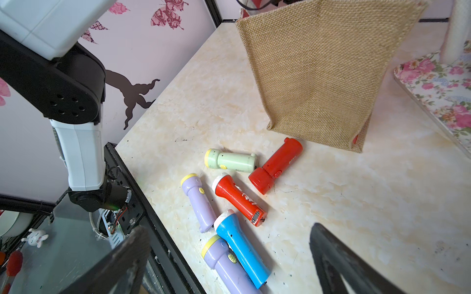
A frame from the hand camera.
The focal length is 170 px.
* **nearest fingertip candidate the red flashlight at x=262, y=177 vs the lilac flashlight at x=192, y=186:** the red flashlight
* **L/R offset to the pale green flashlight at x=218, y=159:** 28 mm to the left
* **tool tip to the pale green flashlight at x=218, y=159 along axis:** 260 mm
